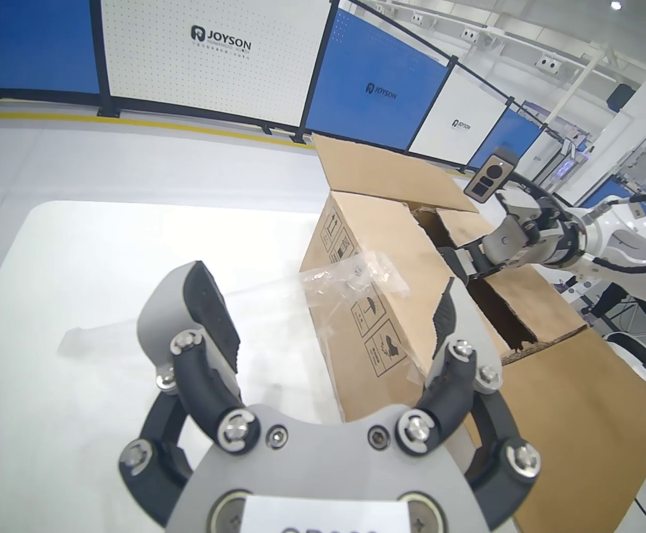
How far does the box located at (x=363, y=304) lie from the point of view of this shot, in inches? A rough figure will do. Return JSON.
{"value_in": 9}

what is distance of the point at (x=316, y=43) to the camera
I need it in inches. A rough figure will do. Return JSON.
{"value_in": 72}

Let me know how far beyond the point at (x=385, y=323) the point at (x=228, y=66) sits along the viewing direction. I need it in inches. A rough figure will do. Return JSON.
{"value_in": 59}

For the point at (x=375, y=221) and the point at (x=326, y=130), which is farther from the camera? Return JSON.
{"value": "point at (x=326, y=130)"}

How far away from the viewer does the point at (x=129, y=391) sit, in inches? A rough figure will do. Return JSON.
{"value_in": 9}

